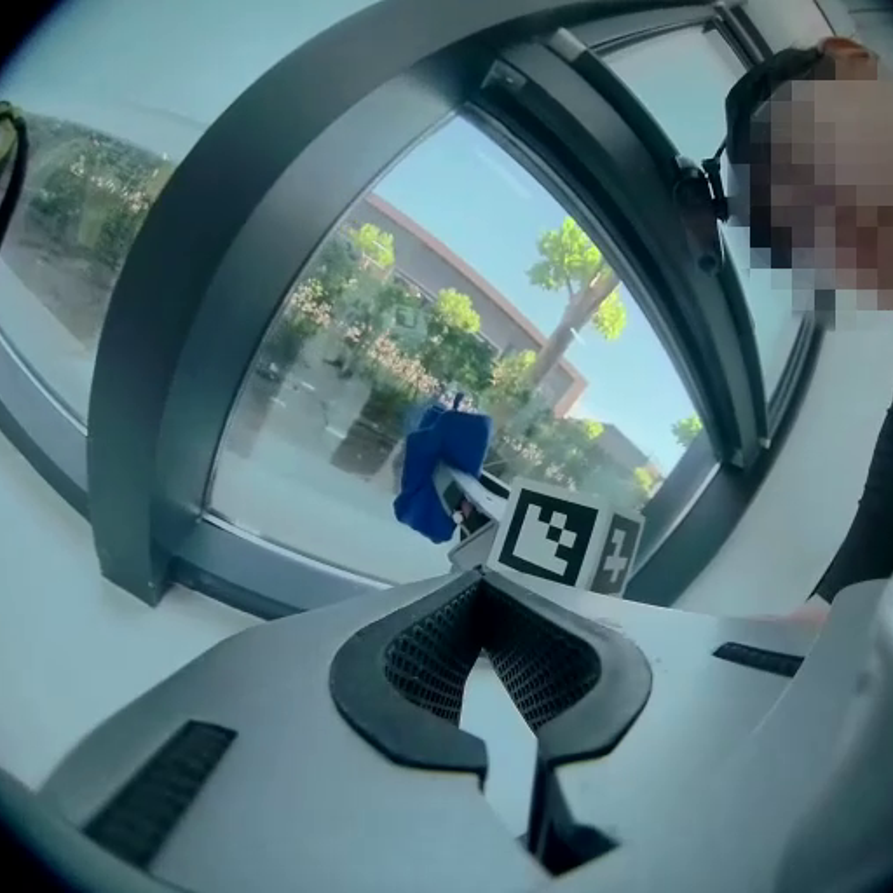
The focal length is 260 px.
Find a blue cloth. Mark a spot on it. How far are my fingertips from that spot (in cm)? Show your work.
Where the fingertips would meet: at (491, 566), depth ≈ 11.0 cm
Blue cloth: at (426, 468), depth ≈ 26.1 cm
Forward = object depth - fingertip depth = 26.1 - 11.0 = 15.1 cm
Right of the fingertips ≈ -5.5 cm
Down from the fingertips ≈ -3.0 cm
Total distance = sqrt(forward^2 + right^2 + down^2) = sqrt(15.1^2 + (-5.5)^2 + (-3.0)^2) = 16.3 cm
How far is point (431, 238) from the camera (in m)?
0.245
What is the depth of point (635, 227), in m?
0.219
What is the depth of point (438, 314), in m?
0.291
